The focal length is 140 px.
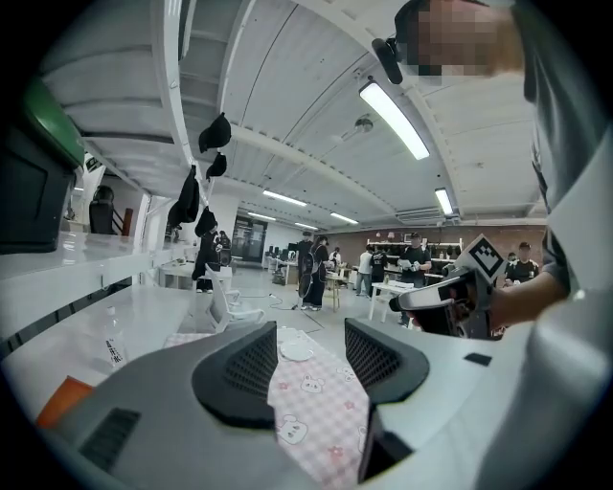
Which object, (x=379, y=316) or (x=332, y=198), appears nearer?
(x=379, y=316)

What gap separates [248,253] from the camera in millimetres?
4945

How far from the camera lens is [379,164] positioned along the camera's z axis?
2.254m

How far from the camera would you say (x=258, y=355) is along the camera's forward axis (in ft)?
0.262

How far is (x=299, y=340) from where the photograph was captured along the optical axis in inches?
26.52

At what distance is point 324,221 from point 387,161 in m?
3.209

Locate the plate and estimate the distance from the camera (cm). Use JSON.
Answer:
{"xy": [297, 351], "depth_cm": 57.5}

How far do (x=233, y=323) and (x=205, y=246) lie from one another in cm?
79.0

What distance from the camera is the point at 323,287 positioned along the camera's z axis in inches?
106.74

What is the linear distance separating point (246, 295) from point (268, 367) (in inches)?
135.30

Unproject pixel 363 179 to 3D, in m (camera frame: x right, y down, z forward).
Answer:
(1.198, -1.511, 2.887)

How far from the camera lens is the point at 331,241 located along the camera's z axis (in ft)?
19.280

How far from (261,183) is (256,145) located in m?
1.760

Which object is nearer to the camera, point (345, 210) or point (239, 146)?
point (239, 146)

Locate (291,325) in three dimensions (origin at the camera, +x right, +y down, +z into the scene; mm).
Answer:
(-264, 1196, 2053)

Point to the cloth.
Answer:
(322, 407)

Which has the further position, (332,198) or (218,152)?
(332,198)

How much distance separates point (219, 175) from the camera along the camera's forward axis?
3.321 feet

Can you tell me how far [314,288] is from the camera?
2668mm
